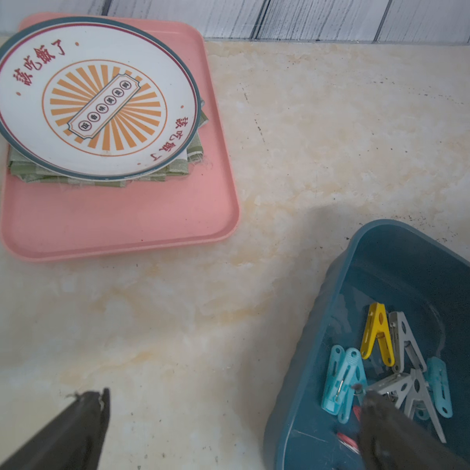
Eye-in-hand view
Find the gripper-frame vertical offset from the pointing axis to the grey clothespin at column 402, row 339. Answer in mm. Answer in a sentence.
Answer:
The gripper's vertical error to the grey clothespin at column 402, row 339, expressed in its own frame, is 104 millimeters down.
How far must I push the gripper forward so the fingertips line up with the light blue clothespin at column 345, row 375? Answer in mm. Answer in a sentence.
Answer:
Along where the gripper points, the separation between its tips and the light blue clothespin at column 345, row 375 is 97 millimeters.
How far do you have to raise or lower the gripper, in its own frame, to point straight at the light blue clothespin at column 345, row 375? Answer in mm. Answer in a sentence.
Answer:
The up/down offset of the light blue clothespin at column 345, row 375 from the tool axis, in gripper coordinates, is 111 millimeters down.
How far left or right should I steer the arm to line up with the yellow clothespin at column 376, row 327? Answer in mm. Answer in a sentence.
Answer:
Laterally, the yellow clothespin at column 376, row 327 lies away from the gripper tips by 151 millimeters right.
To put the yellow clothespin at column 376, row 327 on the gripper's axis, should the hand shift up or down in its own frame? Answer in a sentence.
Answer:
For pointing at the yellow clothespin at column 376, row 327, the required vertical shift in the gripper's own frame is down.
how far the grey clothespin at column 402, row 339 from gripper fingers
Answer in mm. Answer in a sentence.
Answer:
From the fingertips, the distance to the grey clothespin at column 402, row 339 comes to 244 millimeters.
